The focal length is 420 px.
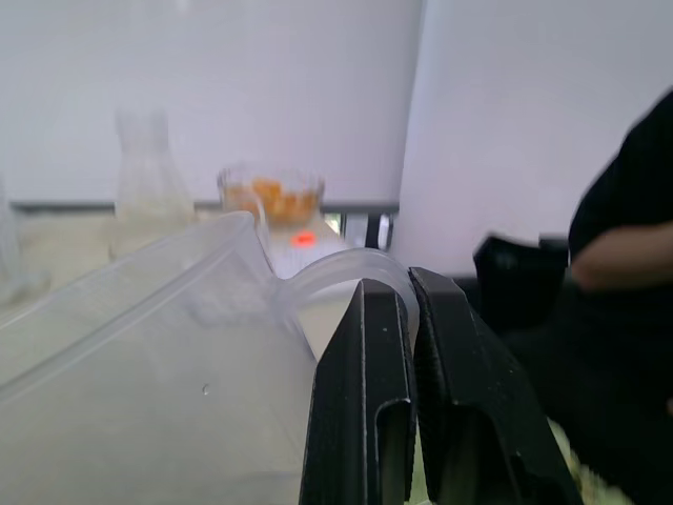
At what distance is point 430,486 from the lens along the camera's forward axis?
0.219ft

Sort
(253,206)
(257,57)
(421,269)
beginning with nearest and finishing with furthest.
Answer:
(421,269) < (253,206) < (257,57)

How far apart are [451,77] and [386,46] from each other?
5.98 inches

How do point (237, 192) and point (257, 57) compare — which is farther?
point (257, 57)

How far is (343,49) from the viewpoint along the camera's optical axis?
83.9cm

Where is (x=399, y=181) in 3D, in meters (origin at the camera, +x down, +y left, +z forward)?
(-0.171, -0.163, 0.997)

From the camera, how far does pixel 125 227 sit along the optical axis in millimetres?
459

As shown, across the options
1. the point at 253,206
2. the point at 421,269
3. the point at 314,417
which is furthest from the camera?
the point at 253,206

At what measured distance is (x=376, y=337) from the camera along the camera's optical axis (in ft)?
0.22

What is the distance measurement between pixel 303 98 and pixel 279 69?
0.07 metres

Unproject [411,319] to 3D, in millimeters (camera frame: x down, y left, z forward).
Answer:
(12, -15, 77)

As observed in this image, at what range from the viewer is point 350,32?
0.83 m

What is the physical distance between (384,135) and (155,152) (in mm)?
604

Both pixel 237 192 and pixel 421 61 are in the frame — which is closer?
pixel 237 192

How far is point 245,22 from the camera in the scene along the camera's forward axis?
0.78 metres

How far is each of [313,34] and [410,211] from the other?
0.44m

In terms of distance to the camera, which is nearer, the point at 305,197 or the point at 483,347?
the point at 483,347

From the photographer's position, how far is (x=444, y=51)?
2.774 ft

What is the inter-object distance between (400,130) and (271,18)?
0.36 meters

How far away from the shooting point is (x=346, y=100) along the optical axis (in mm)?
876

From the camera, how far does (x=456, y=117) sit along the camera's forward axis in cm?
89.3

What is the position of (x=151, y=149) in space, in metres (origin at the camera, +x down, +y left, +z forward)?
(-0.110, 0.192, 0.439)

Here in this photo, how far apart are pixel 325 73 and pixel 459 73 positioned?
0.28 m
